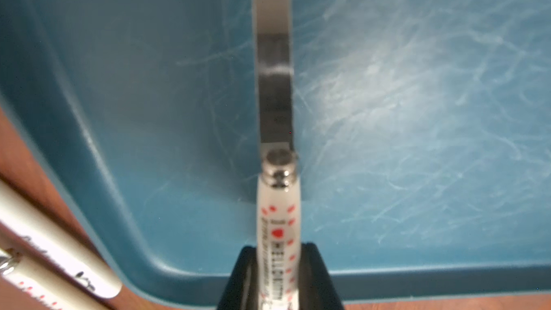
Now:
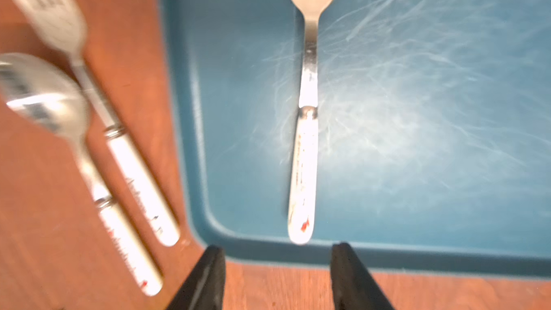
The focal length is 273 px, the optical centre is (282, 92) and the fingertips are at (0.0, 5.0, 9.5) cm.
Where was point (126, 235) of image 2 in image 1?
[49, 293]
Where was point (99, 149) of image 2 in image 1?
out of view
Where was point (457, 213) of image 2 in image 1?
[482, 232]
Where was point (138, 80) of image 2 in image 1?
out of view
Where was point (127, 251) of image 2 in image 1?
[60, 306]
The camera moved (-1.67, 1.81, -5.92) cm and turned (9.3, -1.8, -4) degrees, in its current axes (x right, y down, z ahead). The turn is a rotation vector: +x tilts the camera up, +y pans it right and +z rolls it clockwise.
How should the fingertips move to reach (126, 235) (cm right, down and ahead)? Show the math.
Match in image 1: (49, 293)
Lens distortion: small
With the camera's turn undone = (49, 293) rotated by (-9.3, 1.8, 4) degrees = (15, 344)
Shift in x = 15 − 126 = -111 px
Pixels from centre = 15 − 282 = -267 px
Depth = (focal length × move right − pixels from centre × move ahead) / shift = (273 × (-1.67) − (-267) × (-5.92)) / (-111) = (-455.91 − 1580.64) / (-111) = -2036.55 / (-111) = 18.3 cm
Right of the camera ≈ -10.5 cm
Down from the camera ≈ 9.1 cm
Offset = (right, down, depth) − fingertips = (-10.5, 9.1, 18.3) − (0.0, 5.0, 9.5) = (-10.5, 4.1, 8.8) cm
Between the fingers? no
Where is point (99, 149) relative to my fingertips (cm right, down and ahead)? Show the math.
Match in image 1: out of view, so can't triangulate
Estimated depth ≈ 16.8 cm
Right of the camera ≈ -11.3 cm
Down from the camera ≈ 3.3 cm
Offset = (right, down, depth) − fingertips = (-11.3, 3.3, 16.8) − (0.0, 5.0, 9.5) = (-11.3, -1.7, 7.3) cm
Between the fingers? no
